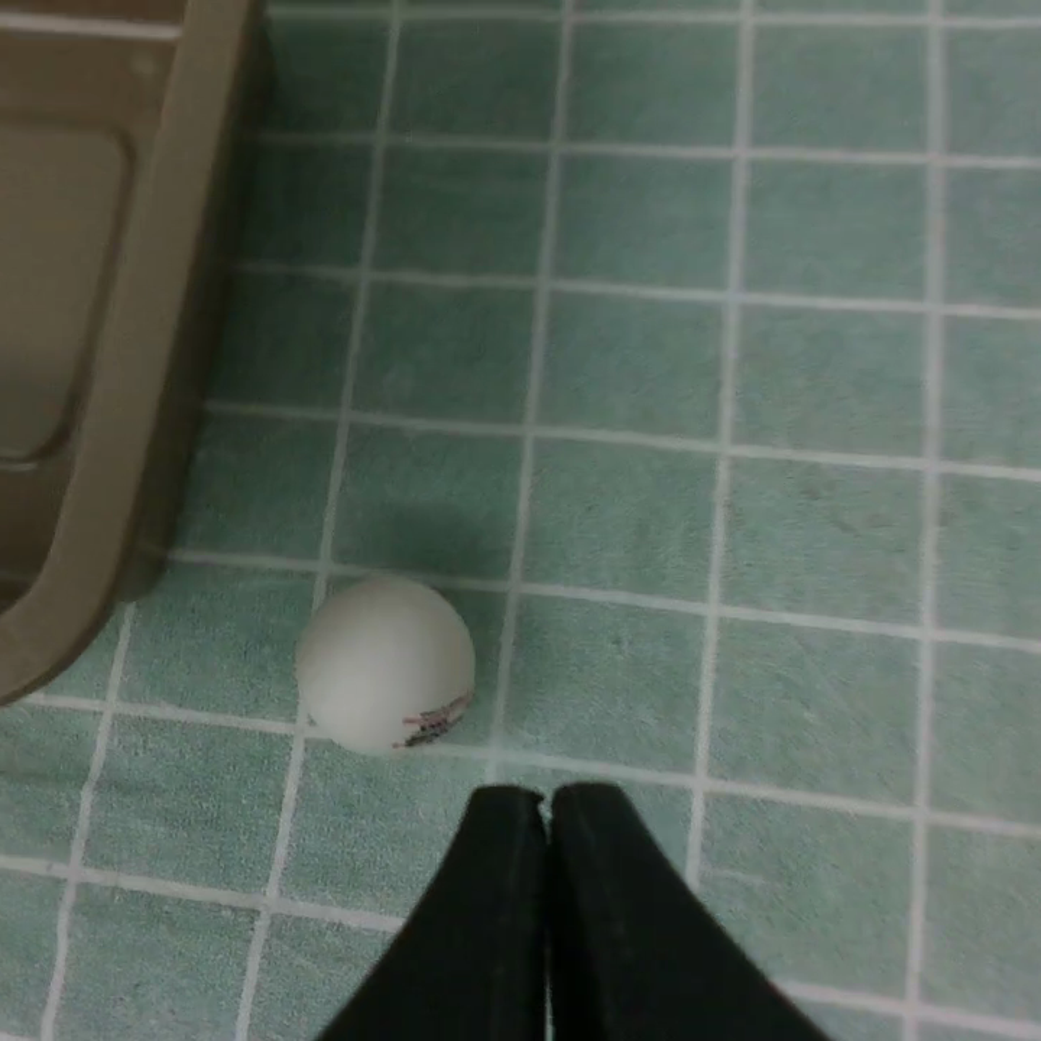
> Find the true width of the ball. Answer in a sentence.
My estimate is 4.0 cm.
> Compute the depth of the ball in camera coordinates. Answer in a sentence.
It's roughly 28.2 cm from the lens.
